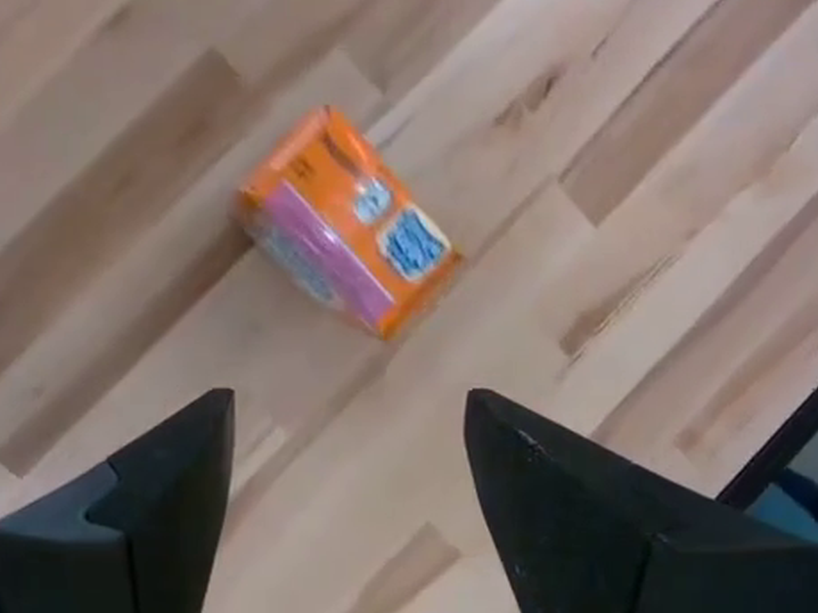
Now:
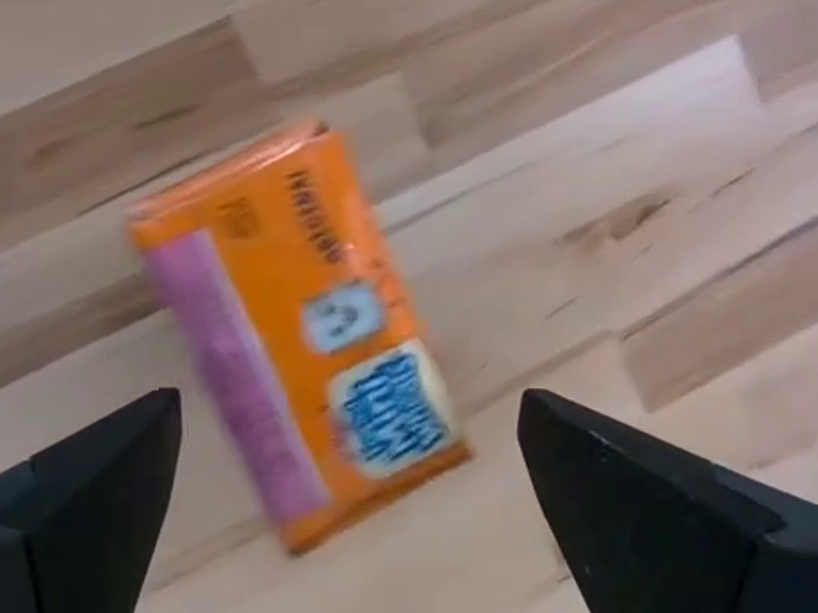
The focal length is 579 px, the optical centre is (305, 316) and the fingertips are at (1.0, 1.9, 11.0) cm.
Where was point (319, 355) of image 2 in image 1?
[365, 226]
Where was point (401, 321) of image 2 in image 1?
[402, 196]
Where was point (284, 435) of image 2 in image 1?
[360, 275]
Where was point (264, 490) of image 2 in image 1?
[359, 308]
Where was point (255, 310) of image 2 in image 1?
[325, 214]
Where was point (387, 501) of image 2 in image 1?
[427, 291]
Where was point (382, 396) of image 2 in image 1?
[404, 237]
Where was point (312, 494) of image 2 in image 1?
[386, 300]
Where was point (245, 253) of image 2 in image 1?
[310, 186]
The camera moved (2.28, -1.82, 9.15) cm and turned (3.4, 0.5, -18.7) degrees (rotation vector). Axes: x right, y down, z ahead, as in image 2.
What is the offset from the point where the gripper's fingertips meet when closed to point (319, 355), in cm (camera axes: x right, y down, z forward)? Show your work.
Same point in image 1: (365, 226)
Lens distortion: small
Without the rotation = (365, 226) rotated by (-3.4, -0.5, 18.7) degrees = (380, 283)
Shift in y = 283 - 355 = -72 px
Pixels from centre = 283 - 316 = -33 px
Depth = (focal length * move down - pixels from centre * move ahead) / shift = (579 * (-1.82) - (-33) * 9.15) / (-72) = (-1053.78 - (-301.95)) / (-72) = -751.83 / (-72) = 10.4 cm
Right of the camera = (x - centre x) * depth / focal length = (319 - 305) * 10.4 / 579 = 0.3 cm
Down from the camera = (y - centre y) * depth / focal length = (355 - 316) * 10.4 / 579 = 0.7 cm
Offset = (right, down, depth) - fingertips = (0.3, 0.7, 10.4) - (1.0, 1.9, 11.0) = (-0.7, -1.2, -0.6) cm
Is that point where the fingertips would close? maybe
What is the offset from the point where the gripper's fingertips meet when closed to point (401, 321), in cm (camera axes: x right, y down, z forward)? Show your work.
Same point in image 1: (402, 196)
Lens distortion: small
Without the rotation = (402, 196) rotated by (-3.4, -0.5, 18.7) degrees = (424, 267)
Shift in y = 267 - 321 = -54 px
Pixels from centre = 267 - 316 = -49 px
Depth = (focal length * move down - pixels from centre * move ahead) / shift = (579 * (-1.82) - (-49) * 9.15) / (-54) = (-1053.78 - (-448.35)) / (-54) = -605.43 / (-54) = 11.2 cm
Right of the camera = (x - centre x) * depth / focal length = (401 - 305) * 11.2 / 579 = 1.9 cm
Down from the camera = (y - centre y) * depth / focal length = (321 - 316) * 11.2 / 579 = 0.1 cm
Offset = (right, down, depth) - fingertips = (1.9, 0.1, 11.2) - (1.0, 1.9, 11.0) = (0.9, -1.8, 0.2) cm
Is that point where the fingertips would close? maybe
